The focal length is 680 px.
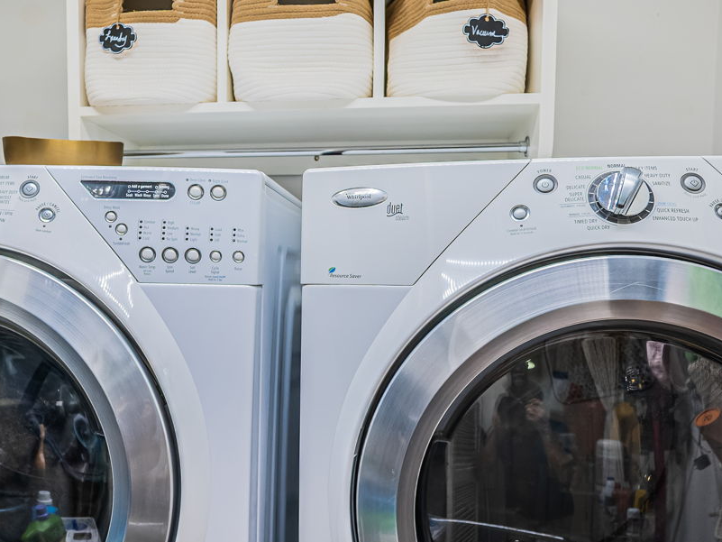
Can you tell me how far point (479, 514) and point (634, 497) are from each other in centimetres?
18

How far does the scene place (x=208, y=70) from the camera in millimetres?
1426

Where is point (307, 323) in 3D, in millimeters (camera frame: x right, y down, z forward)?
(-69, 66, 802)

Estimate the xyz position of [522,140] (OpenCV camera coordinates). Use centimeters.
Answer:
(35, -29, 167)

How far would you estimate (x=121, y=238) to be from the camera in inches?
31.7

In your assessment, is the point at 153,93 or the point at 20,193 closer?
the point at 20,193

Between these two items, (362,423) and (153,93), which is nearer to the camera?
(362,423)

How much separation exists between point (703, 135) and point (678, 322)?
118cm

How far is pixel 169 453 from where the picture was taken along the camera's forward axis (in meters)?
0.76

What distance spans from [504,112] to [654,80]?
0.53m

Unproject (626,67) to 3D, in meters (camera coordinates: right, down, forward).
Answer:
(0.62, -0.48, 1.79)

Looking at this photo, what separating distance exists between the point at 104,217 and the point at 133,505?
1.15 ft

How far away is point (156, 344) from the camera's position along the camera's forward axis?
2.55ft

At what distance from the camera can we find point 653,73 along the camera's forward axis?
179 cm

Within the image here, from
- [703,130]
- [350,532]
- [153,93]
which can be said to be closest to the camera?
[350,532]

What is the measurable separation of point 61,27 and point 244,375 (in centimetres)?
145

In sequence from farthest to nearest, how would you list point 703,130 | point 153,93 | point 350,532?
1. point 703,130
2. point 153,93
3. point 350,532

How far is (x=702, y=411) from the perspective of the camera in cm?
82

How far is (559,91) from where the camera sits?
70.8 inches

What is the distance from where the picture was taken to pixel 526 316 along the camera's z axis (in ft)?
2.48

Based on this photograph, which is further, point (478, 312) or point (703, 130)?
point (703, 130)

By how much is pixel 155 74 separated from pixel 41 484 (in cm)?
89

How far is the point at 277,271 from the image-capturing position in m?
0.93
